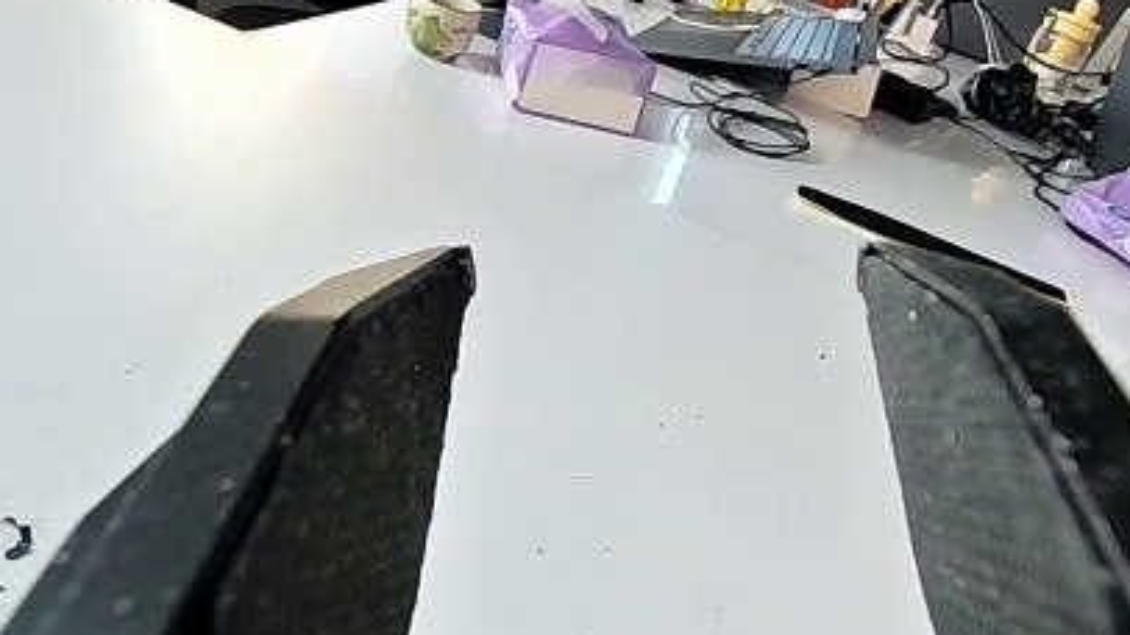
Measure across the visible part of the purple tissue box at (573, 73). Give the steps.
Physical span ~ 6.7 cm
Edges: (563, 117), (585, 25)
Span in pixels = sqrt((585 - 563)**2 + (117 - 25)**2) = 95 px
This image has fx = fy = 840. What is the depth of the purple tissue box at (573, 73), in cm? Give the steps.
Depth = focal length * physical span / span in pixels = 840 * 6.7 / 95 = 59.2 cm
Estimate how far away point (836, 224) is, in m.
0.617
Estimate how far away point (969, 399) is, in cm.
7.1
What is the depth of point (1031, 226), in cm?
77.7
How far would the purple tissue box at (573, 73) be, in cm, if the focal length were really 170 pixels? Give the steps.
Depth = focal length * physical span / span in pixels = 170 * 6.7 / 95 = 12.0 cm
